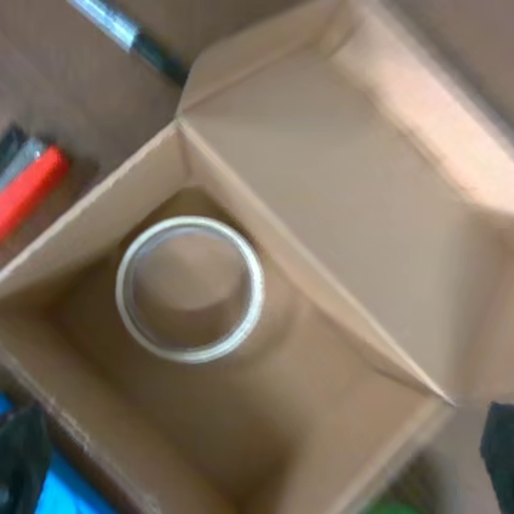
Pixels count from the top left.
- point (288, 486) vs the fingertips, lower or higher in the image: lower
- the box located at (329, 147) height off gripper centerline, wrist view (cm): up: 2.0
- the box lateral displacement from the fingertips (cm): right: 3.1
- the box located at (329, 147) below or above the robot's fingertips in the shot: above
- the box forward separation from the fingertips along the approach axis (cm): 17.9
